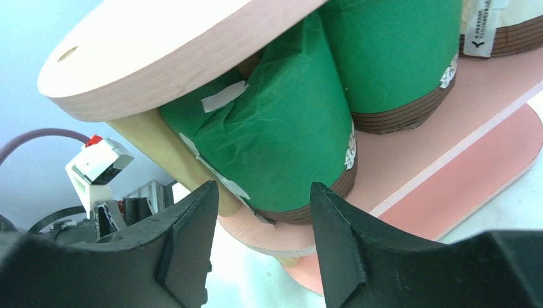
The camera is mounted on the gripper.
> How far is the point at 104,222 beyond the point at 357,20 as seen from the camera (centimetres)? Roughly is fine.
It's 7 cm farther away.
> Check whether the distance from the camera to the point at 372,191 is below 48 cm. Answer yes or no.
yes
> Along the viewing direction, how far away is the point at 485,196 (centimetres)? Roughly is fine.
Estimated at 32 cm.
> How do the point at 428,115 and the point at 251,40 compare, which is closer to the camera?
It looks like the point at 251,40 is nearer.
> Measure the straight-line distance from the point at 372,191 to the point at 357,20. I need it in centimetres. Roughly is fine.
They're about 12 cm apart.
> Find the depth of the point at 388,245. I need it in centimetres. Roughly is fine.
7 cm from the camera.
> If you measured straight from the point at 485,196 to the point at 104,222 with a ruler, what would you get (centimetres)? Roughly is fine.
Roughly 40 cm in a straight line.
